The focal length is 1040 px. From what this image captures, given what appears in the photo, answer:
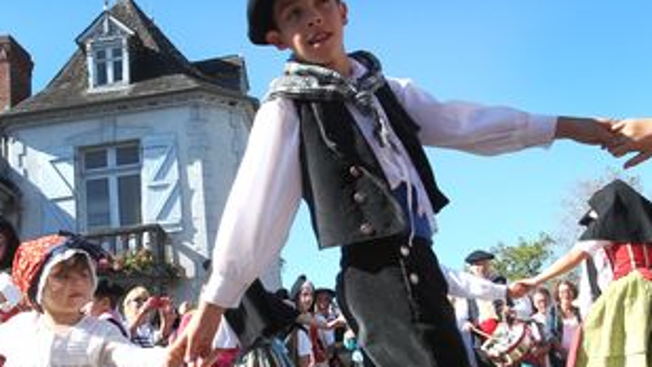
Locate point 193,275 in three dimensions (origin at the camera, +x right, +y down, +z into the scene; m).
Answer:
(-3.06, 2.12, 23.79)

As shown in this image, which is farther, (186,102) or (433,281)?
(186,102)

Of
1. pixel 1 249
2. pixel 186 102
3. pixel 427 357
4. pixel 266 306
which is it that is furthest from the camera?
pixel 186 102

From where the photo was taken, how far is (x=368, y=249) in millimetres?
2903

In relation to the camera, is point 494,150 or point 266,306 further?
point 266,306

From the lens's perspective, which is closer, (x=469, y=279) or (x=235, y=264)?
(x=235, y=264)

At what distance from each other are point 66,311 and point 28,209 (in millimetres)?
22291

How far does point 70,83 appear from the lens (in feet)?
86.9

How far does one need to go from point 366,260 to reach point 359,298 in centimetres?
11

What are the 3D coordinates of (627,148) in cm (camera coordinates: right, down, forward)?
(87, -10, 301)

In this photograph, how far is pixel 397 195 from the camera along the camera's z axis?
9.61ft

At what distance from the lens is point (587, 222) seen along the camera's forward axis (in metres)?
7.98

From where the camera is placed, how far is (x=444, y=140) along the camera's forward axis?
326 centimetres

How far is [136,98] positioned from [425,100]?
73.0ft

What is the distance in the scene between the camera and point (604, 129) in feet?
10.2

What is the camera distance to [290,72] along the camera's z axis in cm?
311

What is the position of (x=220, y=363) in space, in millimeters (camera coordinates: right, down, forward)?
(-1014, 1735, 9883)

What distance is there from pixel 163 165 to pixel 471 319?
1540 cm

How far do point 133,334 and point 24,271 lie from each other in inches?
204

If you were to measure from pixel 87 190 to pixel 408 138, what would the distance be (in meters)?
22.6

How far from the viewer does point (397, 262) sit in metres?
2.85

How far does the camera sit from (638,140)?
297 centimetres

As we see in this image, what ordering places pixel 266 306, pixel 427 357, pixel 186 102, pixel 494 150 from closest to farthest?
pixel 427 357
pixel 494 150
pixel 266 306
pixel 186 102
